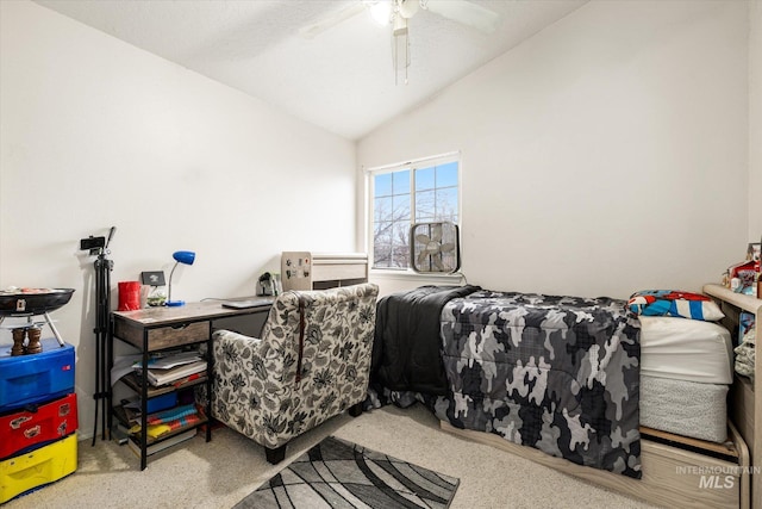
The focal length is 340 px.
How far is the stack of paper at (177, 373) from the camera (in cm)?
188.4
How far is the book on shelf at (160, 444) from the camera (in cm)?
192.1
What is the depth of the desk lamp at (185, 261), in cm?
233.0
